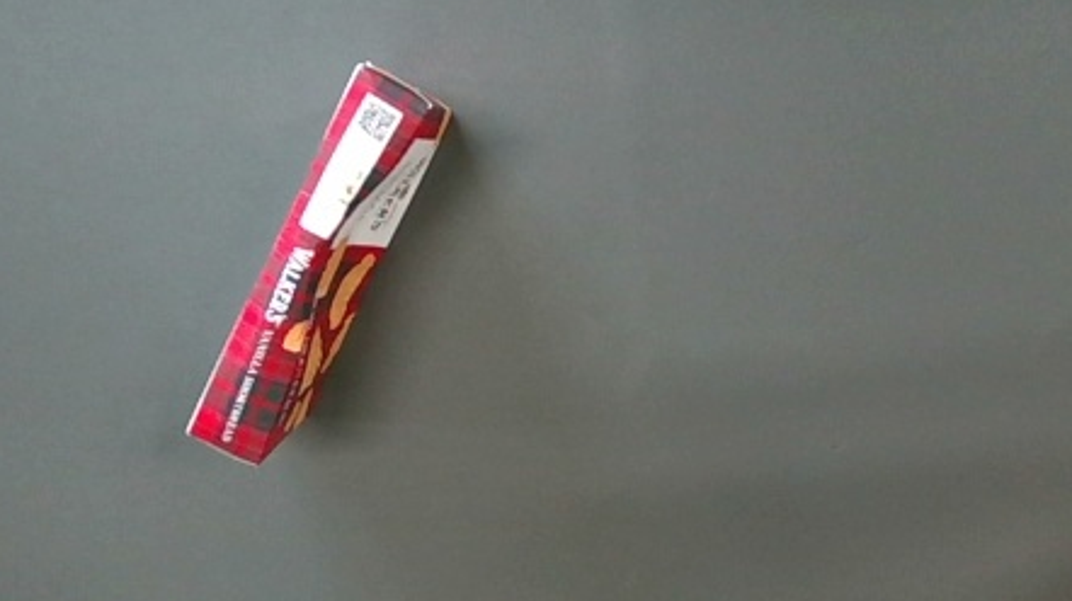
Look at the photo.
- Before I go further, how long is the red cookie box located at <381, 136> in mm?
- About 208 mm.
